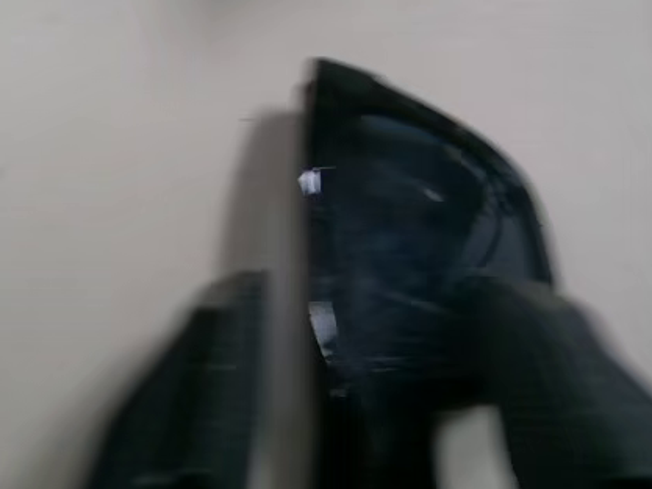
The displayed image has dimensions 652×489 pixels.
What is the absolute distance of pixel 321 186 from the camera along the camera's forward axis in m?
0.117

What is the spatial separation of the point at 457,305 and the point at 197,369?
0.052 metres

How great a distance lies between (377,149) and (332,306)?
0.036 m

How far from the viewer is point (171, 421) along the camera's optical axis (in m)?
0.068

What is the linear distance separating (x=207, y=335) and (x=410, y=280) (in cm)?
4.1

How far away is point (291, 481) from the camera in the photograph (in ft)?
0.307

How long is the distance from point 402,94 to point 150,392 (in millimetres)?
87

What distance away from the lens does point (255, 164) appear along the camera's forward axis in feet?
0.385

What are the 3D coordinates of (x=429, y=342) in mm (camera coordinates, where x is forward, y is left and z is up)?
(104, -17, -16)

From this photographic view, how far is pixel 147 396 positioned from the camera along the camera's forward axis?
7.2 centimetres

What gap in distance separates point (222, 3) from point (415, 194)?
0.063 m

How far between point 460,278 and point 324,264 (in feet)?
0.081

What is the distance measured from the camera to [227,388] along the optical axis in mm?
72

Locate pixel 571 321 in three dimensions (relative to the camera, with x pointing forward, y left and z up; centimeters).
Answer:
(8.5, -3.3, -1.0)

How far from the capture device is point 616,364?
0.252ft

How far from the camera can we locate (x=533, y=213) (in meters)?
0.123

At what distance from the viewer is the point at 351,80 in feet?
0.428

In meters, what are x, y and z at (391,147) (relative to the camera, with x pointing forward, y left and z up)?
(0.123, -0.013, 0.019)
